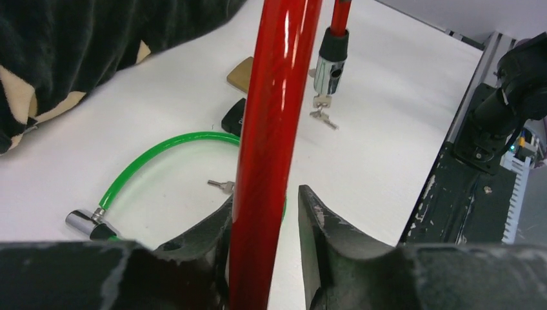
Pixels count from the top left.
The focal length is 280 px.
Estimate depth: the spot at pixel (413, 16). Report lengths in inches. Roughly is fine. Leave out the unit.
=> 27
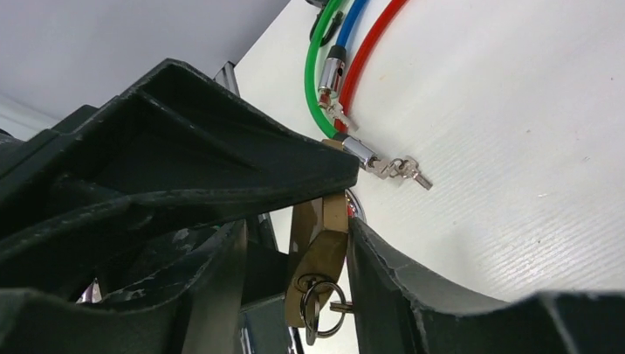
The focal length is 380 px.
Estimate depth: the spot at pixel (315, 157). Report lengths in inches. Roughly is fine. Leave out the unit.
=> 6
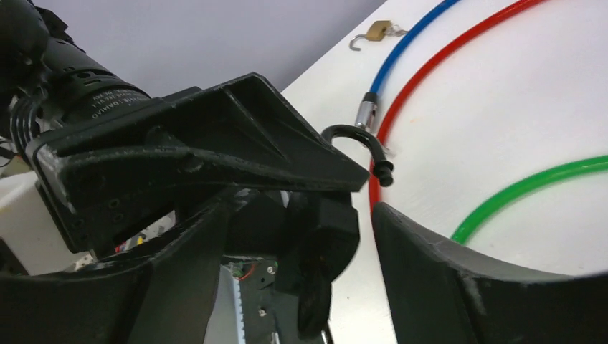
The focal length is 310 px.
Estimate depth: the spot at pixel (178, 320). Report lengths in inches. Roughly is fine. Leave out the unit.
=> 3
